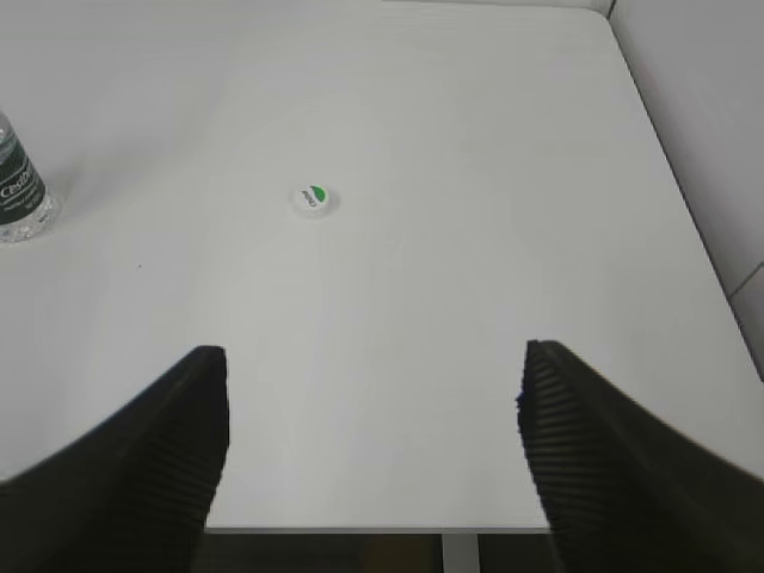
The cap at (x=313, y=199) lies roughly 389 millimeters from the fingertips.
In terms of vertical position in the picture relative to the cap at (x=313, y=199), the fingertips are further down.
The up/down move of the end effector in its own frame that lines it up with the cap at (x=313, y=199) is 82 millimeters down.
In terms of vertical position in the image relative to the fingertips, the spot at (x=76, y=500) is further down.
